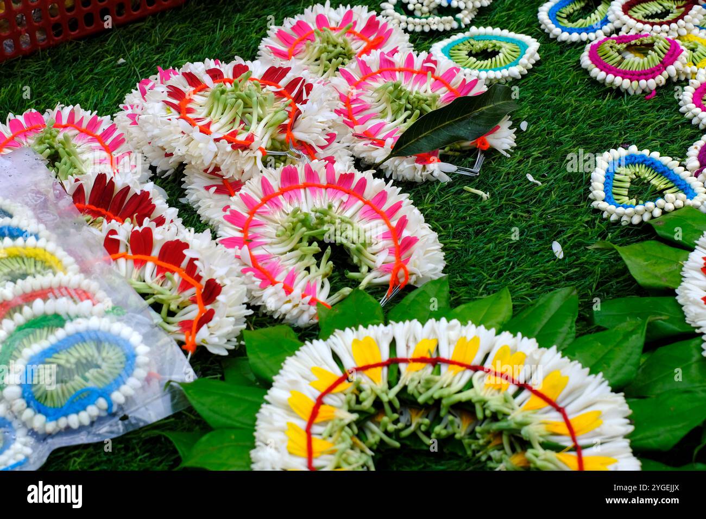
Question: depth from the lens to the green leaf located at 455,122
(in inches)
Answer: 24 in from the camera.

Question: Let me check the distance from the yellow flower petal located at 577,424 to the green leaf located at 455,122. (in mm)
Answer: About 216 mm apart.

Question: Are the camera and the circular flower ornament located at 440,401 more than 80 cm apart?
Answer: nope

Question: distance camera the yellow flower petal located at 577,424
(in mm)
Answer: Roughly 450 mm.

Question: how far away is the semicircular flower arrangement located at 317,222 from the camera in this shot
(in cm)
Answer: 55 cm.

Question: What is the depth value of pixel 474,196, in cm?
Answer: It's 60 cm away.

